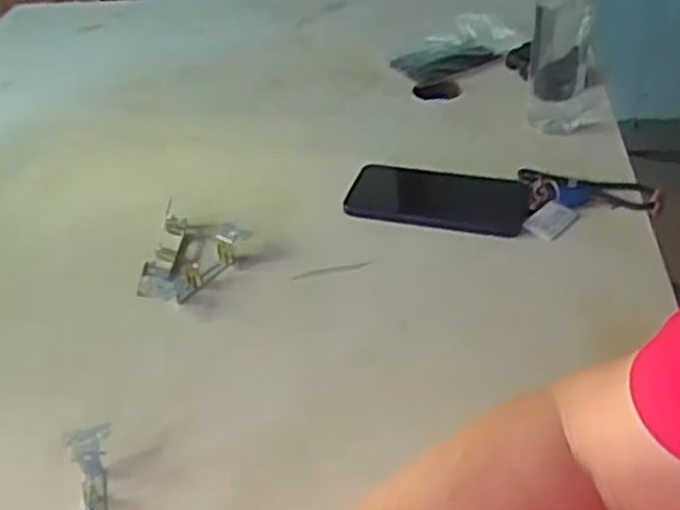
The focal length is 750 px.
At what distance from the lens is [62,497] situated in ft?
1.60

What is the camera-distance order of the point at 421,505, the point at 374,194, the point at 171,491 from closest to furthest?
the point at 421,505 → the point at 171,491 → the point at 374,194

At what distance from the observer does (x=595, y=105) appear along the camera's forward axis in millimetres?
823

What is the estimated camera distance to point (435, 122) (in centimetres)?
88.3

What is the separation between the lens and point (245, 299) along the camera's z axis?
2.115 ft

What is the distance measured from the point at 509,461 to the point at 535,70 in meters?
0.50

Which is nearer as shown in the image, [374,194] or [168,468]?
[168,468]

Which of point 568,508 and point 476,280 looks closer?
point 568,508

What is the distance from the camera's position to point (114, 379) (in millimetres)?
559

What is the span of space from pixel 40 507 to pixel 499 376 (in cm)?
35.8

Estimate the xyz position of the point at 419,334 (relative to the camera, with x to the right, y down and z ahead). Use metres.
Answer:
(0.067, 0.067, 0.632)

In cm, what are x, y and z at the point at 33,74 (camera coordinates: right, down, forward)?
(-41.4, -24.4, 101.3)

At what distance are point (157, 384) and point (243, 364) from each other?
7.1 centimetres

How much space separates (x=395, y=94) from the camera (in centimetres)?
92.4

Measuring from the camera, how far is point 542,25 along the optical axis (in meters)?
0.73

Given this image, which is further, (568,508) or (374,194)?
(374,194)

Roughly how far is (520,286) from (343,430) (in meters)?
0.20

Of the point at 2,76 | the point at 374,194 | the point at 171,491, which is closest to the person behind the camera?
the point at 171,491

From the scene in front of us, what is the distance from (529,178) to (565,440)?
36.9 centimetres

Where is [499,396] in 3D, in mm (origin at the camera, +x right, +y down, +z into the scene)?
(131, 116, 617)

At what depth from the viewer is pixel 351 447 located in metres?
0.61

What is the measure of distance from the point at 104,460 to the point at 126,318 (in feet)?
0.45

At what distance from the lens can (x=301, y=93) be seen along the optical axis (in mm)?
973
